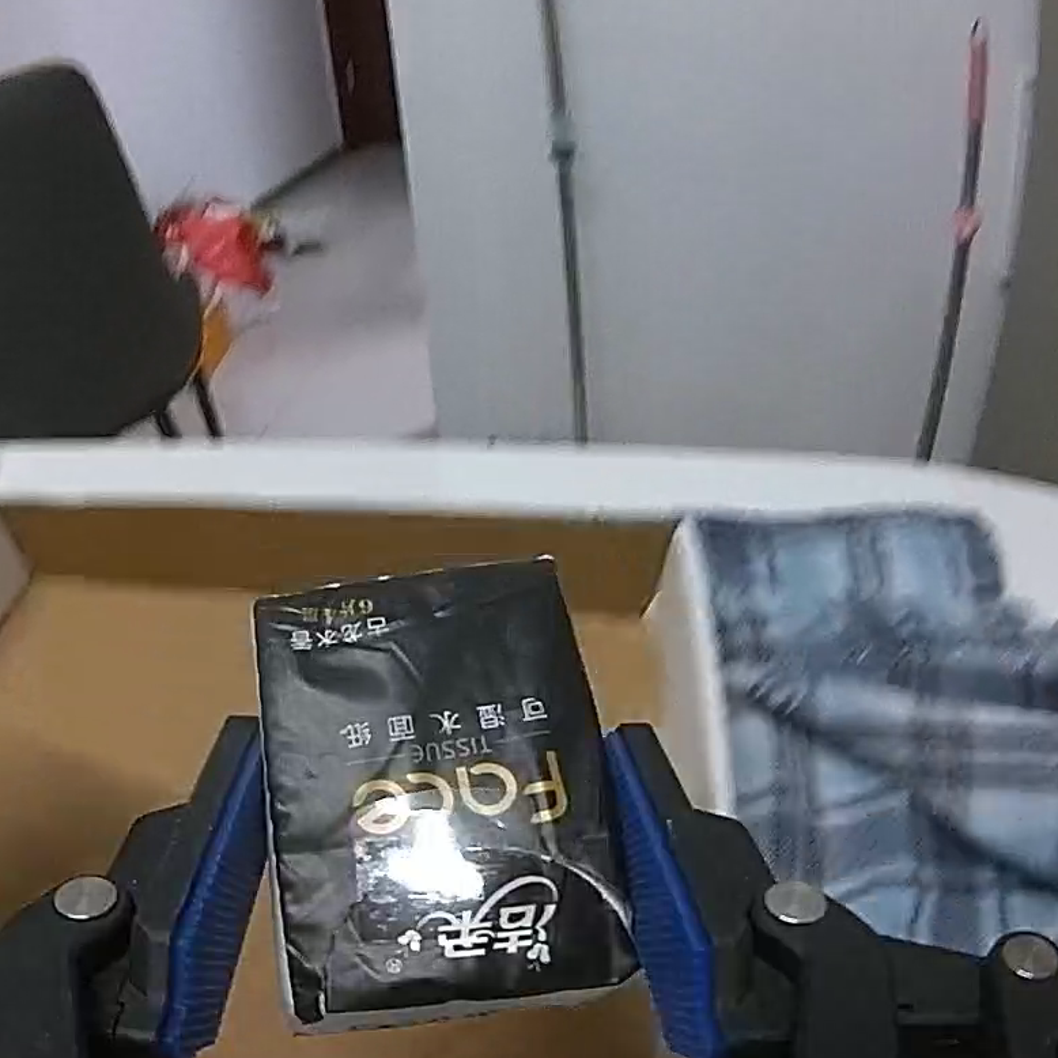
i want the box located at (108, 707) where the blue plaid shirt located at (1046, 748) is. how far left/right, up/down and forward/back in camera terms?
0.264 meters right, then 0.001 meters down, then 0.077 meters back
Seen from the camera, does the blue plaid shirt located at (1046, 748) have to move closer or farther to get over to the black tissue pack?
closer
In terms of width, is the black tissue pack smaller than 0.087 meters? Write 1 for yes and 0 for no.
1
The black tissue pack is the destination. Which way should the box located at (108, 707) be pushed: left or right?
right
